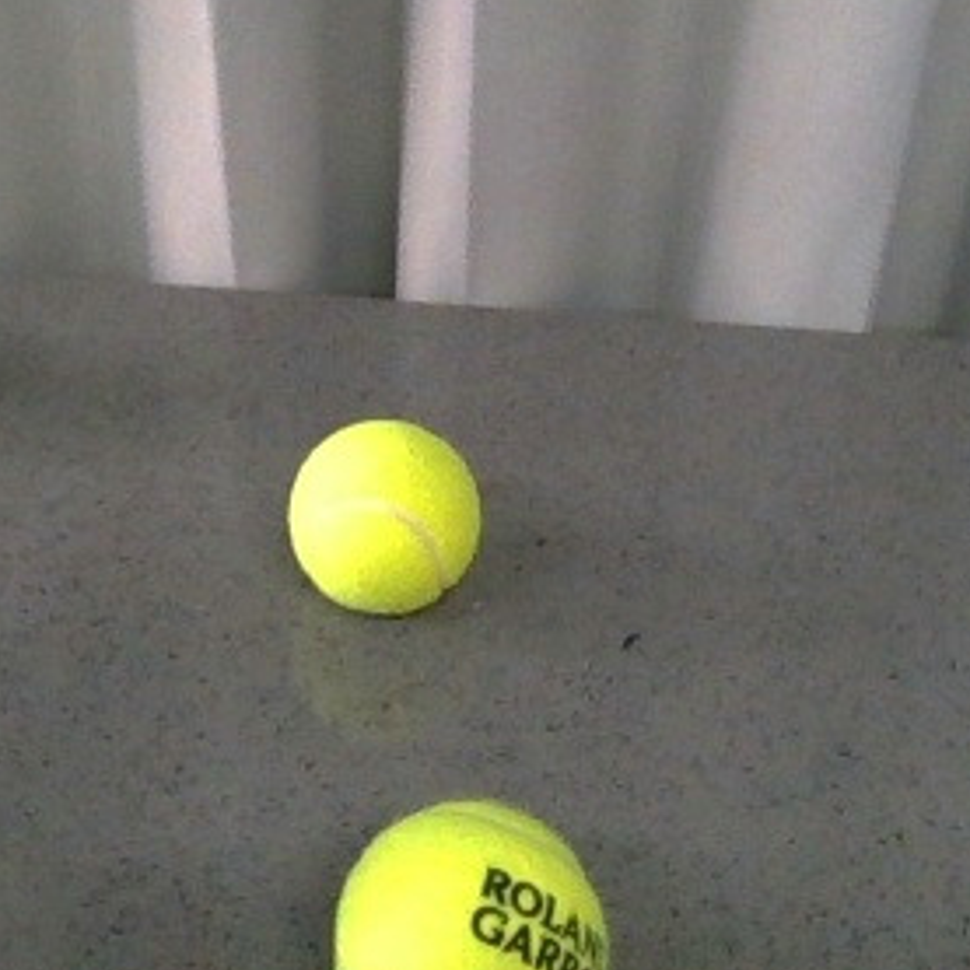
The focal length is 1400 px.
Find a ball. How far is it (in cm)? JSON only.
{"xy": [467, 943], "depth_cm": 31.0}
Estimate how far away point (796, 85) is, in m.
0.633
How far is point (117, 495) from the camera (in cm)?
55.4
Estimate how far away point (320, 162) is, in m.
0.688
